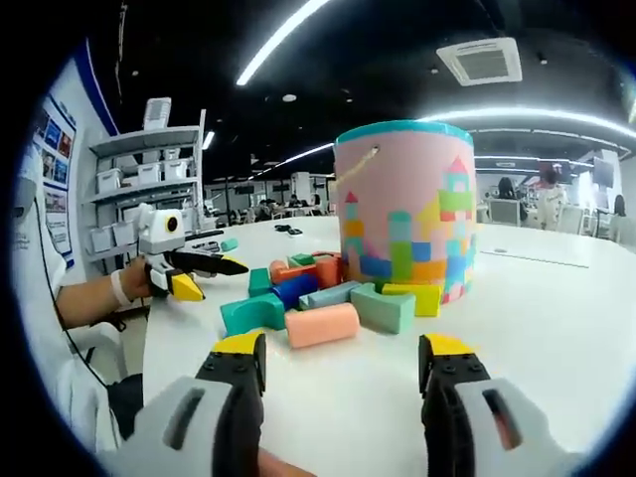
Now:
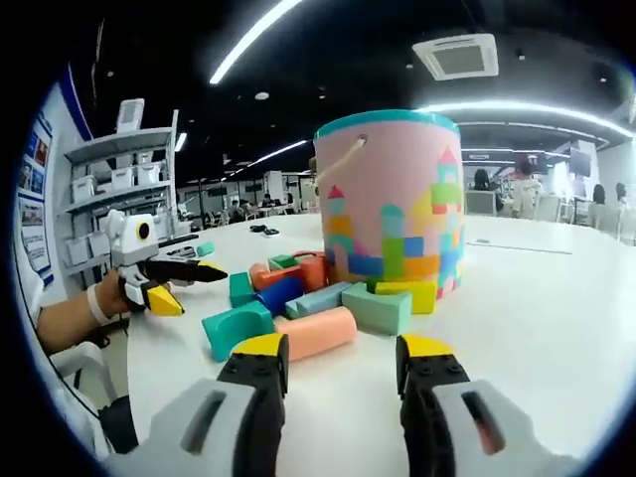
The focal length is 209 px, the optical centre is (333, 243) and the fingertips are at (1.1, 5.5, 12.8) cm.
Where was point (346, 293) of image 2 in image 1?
[354, 291]
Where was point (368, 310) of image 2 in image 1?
[372, 308]
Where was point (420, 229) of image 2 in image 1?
[428, 234]
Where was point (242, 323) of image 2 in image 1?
[257, 311]
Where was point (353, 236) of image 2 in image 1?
[364, 238]
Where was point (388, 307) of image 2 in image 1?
[390, 307]
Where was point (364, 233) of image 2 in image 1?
[374, 236]
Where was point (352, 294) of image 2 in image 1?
[359, 293]
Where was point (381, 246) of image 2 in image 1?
[389, 250]
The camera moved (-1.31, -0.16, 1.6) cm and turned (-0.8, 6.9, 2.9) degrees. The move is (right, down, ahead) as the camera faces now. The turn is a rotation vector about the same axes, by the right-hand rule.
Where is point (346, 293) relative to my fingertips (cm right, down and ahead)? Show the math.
Same point in image 1: (354, 291)
Lens distortion: small
Without the rotation = (354, 291) rotated by (0.8, -6.9, -2.9) degrees = (331, 287)
Shift in x = 331 - 346 = -15 px
Pixels from centre = 331 - 333 = -2 px
Depth = (focal length * move right - pixels from centre * move ahead) / shift = (209 * (-1.31) - (-2) * 1.6) / (-15) = (-273.79 - (-3.2)) / (-15) = -270.59 / (-15) = 18.0 cm
Right of the camera: about 1.1 cm
Down from the camera: about 4.5 cm
Offset = (right, down, depth) - fingertips = (1.1, 4.5, 18.0) - (1.1, 5.5, 12.8) = (0.0, -1.0, 5.2) cm
Would closing now pinch that exact spot? no
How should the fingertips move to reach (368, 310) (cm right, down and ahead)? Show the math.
Same point in image 1: (372, 308)
Lens distortion: too large to triangulate
Depth: about 17.3 cm
Right of the camera: about 3.0 cm
Down from the camera: about 5.9 cm
Offset = (right, down, depth) - fingertips = (3.0, 5.9, 17.3) - (1.1, 5.5, 12.8) = (1.9, 0.4, 4.5) cm
Would closing now pinch that exact spot? no
